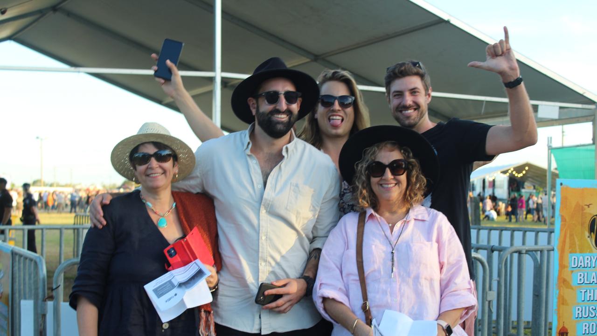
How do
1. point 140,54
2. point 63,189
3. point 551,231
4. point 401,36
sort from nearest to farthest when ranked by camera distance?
point 551,231
point 401,36
point 140,54
point 63,189

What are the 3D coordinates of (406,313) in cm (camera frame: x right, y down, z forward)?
(52, 69, 233)

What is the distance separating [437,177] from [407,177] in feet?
0.67

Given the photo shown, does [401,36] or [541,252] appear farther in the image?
[401,36]

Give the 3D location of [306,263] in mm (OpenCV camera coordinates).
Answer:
(43, 530, 2713)

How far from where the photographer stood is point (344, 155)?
9.21 ft

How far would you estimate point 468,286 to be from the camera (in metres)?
2.36

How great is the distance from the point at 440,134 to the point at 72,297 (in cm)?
215

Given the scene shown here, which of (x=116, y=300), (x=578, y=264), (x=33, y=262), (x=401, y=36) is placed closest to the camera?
(x=116, y=300)

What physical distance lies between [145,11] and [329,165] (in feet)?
25.5

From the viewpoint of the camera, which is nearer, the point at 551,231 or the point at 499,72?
the point at 499,72

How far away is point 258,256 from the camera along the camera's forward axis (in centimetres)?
259

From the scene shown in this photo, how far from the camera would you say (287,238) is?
2646mm

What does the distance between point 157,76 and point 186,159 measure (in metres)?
0.60

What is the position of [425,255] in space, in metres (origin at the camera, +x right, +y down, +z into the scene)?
(0.62, 0.43, 2.38)

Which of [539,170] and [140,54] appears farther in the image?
[539,170]

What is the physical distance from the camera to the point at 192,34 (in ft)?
32.8

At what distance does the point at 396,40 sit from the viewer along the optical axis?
850 centimetres

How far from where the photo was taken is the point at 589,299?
4.41 meters

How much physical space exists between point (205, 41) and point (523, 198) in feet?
87.1

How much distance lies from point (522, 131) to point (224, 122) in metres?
12.5

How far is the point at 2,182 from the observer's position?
36.0 ft

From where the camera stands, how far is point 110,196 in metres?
2.57
